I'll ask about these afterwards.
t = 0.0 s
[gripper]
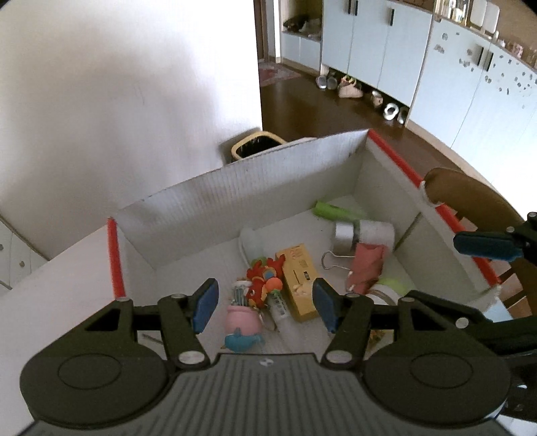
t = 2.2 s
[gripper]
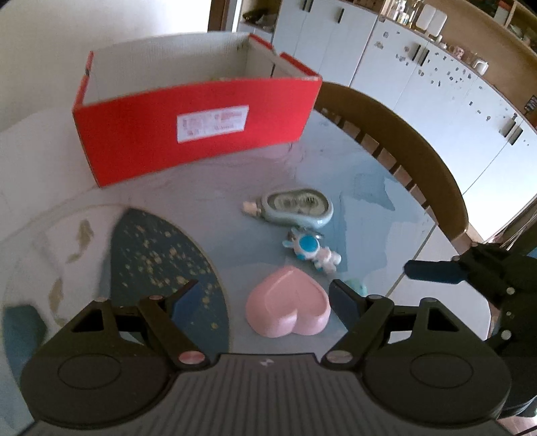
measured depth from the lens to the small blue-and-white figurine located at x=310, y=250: 23.4 cm
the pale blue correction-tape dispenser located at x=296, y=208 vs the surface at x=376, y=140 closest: the pale blue correction-tape dispenser located at x=296, y=208
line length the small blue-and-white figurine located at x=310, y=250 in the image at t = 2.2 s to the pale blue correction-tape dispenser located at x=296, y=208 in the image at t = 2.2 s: 5.3 cm
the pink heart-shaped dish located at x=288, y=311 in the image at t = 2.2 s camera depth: 19.1 cm
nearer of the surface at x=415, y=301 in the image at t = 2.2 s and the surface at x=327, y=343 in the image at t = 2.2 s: the surface at x=327, y=343 in the image at t = 2.2 s
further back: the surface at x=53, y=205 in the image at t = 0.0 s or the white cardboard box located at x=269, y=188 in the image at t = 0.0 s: the surface at x=53, y=205 in the image at t = 0.0 s
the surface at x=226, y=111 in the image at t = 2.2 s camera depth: 24.7 cm
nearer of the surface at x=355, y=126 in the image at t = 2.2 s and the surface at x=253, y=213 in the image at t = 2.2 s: the surface at x=253, y=213 in the image at t = 2.2 s
